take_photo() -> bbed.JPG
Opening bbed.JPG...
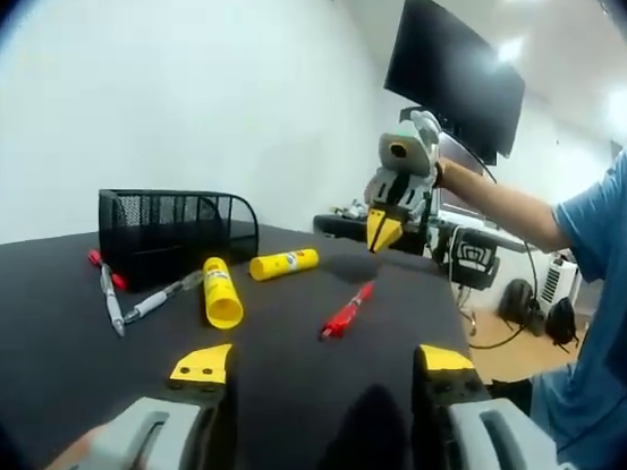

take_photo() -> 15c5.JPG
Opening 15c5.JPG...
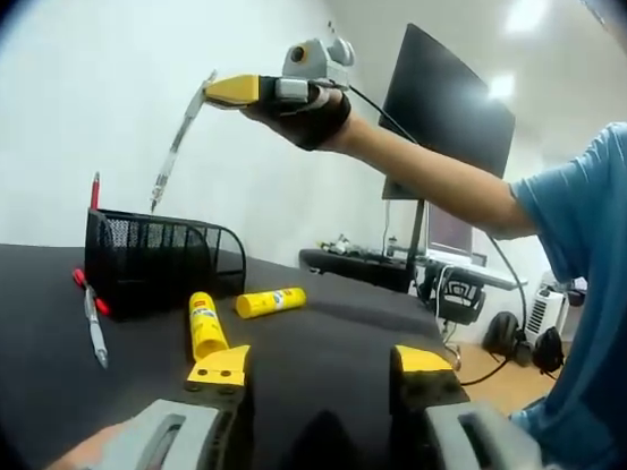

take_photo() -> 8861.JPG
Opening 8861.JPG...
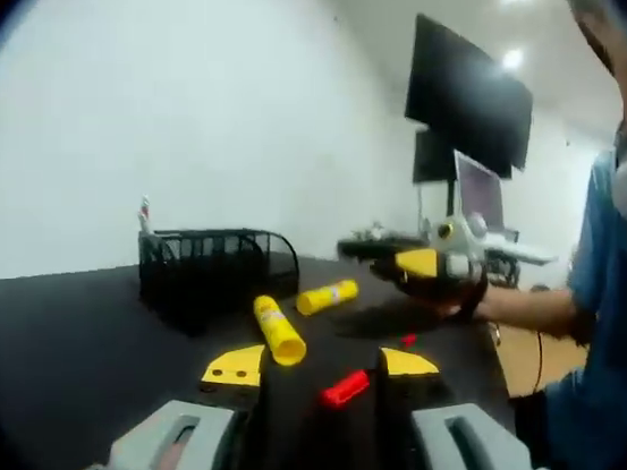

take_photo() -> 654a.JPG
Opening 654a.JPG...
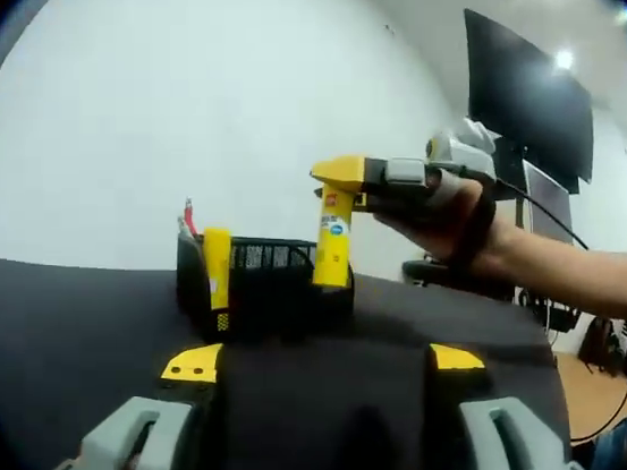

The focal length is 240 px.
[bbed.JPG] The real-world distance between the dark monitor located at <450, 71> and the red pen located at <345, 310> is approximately 705 mm.
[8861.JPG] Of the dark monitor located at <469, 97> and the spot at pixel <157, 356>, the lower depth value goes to the spot at pixel <157, 356>.
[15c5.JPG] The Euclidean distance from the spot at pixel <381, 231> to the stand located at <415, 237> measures 1489 mm.
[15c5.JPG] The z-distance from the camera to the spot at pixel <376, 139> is 296 mm.
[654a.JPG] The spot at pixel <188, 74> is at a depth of 464 mm.
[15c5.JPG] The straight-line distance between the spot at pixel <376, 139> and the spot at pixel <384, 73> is 2066 mm.
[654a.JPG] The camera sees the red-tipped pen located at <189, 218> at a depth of 291 mm.
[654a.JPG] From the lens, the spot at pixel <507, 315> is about 326 mm away.
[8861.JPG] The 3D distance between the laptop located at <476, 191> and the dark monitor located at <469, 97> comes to 298 mm.
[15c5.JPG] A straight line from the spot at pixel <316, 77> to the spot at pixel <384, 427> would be 329 mm long.
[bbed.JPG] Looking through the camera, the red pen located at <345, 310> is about 224 mm away.
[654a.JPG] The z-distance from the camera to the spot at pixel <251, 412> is 120 mm.
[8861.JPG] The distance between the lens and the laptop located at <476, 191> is 598 mm.
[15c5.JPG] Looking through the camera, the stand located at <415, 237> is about 1034 mm away.
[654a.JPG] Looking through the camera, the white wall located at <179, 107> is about 471 mm away.
